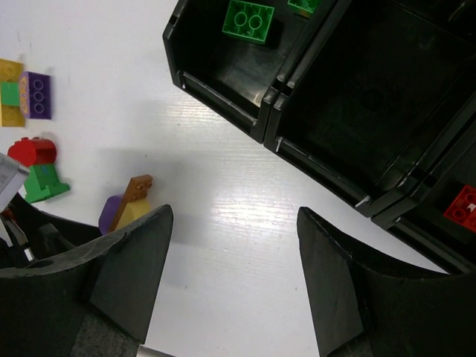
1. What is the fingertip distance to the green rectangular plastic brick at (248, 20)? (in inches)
8.6 in
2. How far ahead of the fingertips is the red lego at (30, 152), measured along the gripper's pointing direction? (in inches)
8.0 in
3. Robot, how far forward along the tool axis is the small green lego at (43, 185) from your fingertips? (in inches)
6.8 in
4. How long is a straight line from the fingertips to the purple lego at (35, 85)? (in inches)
15.9 in
